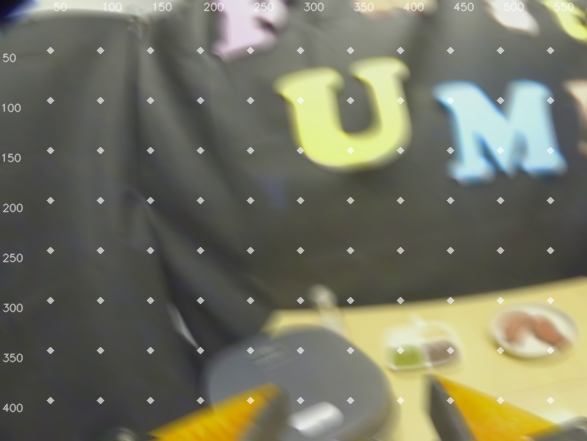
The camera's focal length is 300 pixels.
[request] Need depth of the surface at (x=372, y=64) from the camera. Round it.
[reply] It's 74 centimeters away.
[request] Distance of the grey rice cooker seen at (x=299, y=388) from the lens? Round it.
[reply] Estimated at 35 centimeters.
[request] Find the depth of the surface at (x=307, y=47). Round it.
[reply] It's 77 centimeters away.
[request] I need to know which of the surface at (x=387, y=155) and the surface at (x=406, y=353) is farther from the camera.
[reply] The surface at (x=387, y=155) lies farther out.
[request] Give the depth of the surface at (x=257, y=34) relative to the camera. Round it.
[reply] About 79 centimeters from the camera.
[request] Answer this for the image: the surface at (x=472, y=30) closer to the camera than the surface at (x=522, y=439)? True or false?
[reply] false
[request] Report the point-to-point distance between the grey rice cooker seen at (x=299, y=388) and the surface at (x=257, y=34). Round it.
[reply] roughly 105 centimeters
